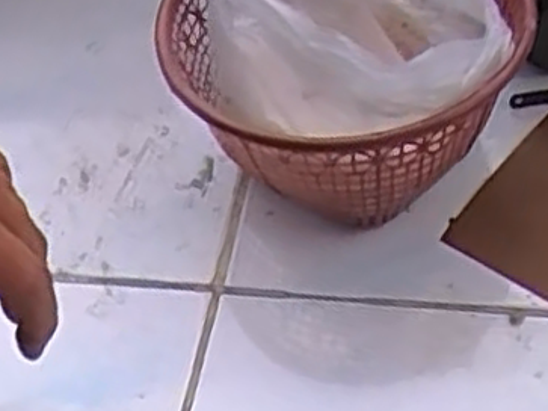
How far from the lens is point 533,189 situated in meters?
0.582

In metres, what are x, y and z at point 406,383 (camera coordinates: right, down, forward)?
(0.067, 0.089, 0.511)

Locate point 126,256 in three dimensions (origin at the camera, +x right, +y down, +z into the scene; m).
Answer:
(-0.083, 0.028, 0.578)

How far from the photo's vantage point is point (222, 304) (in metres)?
0.553

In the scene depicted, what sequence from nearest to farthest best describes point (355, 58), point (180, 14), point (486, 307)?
1. point (355, 58)
2. point (486, 307)
3. point (180, 14)

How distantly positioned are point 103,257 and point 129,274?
0.066ft

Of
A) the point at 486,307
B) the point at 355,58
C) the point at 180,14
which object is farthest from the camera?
the point at 180,14

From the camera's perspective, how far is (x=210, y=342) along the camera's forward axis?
0.542m

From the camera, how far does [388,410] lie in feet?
1.645

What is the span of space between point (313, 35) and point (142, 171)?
17.9cm

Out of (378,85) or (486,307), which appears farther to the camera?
(486,307)

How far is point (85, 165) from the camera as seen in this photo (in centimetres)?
63.2

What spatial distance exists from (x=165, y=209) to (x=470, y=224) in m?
0.177

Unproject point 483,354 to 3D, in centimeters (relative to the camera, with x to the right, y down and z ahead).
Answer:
(10.6, 7.5, 51.5)

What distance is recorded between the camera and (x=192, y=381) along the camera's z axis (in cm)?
52.8

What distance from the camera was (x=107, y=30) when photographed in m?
0.734

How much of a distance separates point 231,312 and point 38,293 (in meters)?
0.194

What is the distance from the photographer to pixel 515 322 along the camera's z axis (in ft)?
1.709

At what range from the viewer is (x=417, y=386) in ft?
1.669

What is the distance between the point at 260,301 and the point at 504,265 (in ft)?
0.435

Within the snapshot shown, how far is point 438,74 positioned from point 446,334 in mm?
135

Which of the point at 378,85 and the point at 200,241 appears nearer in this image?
the point at 378,85

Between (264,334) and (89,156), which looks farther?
(89,156)
